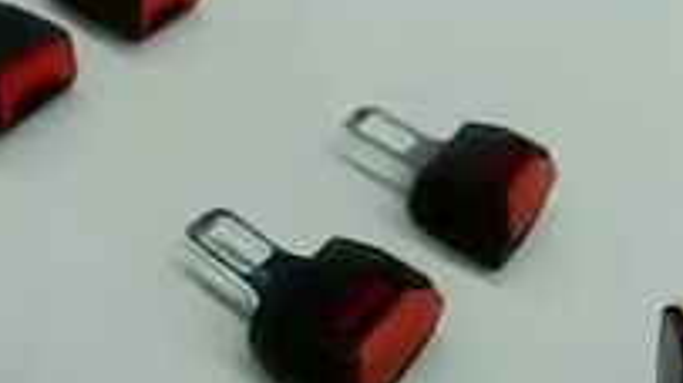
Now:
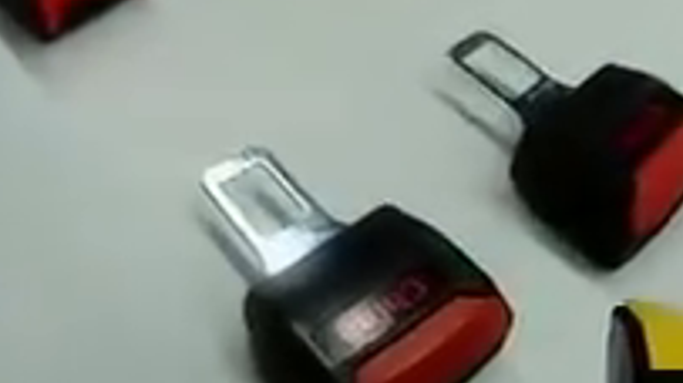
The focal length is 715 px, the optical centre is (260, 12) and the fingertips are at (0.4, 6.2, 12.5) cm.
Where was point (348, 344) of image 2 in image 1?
[344, 331]
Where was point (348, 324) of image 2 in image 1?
[341, 318]
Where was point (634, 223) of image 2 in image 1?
[510, 236]
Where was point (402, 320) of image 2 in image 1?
[378, 310]
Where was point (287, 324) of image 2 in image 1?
[290, 327]
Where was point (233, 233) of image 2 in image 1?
[212, 273]
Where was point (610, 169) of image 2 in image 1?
[489, 197]
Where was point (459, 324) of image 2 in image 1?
[413, 310]
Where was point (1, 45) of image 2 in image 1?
out of view
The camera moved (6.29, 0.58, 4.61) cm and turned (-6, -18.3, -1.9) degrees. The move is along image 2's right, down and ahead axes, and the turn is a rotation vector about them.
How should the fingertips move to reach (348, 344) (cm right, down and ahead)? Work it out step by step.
Match in image 1: (344, 331)
Lens distortion: large, but it has little effect on this depth
With the camera's turn undone = (344, 331) rotated by (6, 18.3, 1.9) degrees = (574, 275)
Disparity in x = 574 - 348 = 226 px
Pixels from centre = 574 - 260 = 314 px
Depth = (focal length * move right - pixels from centre * move ahead) / disparity = (715 * 6.29 - 314 * 4.61) / 226 = (4497.35 - 1447.54) / 226 = 3049.81 / 226 = 13.5 cm
Right of the camera ≈ 1.8 cm
Down from the camera ≈ 6.8 cm
From the fingertips = (right, down, depth) - fingertips = (1.8, 6.8, 13.5) - (0.4, 6.2, 12.5) = (1.4, 0.6, 1.0) cm
Between the fingers? maybe
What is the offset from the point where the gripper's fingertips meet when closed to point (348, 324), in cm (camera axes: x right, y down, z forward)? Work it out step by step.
Match in image 1: (341, 318)
Lens distortion: large, but it has little effect on this depth
With the camera's turn undone = (341, 318) rotated by (6, 18.3, 1.9) degrees = (571, 262)
Disparity in x = 571 - 348 = 223 px
Pixels from centre = 571 - 260 = 311 px
Depth = (focal length * move right - pixels from centre * move ahead) / disparity = (715 * 6.29 - 311 * 4.61) / 223 = (4497.35 - 1433.71) / 223 = 3063.64 / 223 = 13.7 cm
Right of the camera ≈ 1.8 cm
Down from the camera ≈ 6.5 cm
From the fingertips = (right, down, depth) - fingertips = (1.8, 6.5, 13.7) - (0.4, 6.2, 12.5) = (1.4, 0.3, 1.2) cm
Between the fingers? maybe
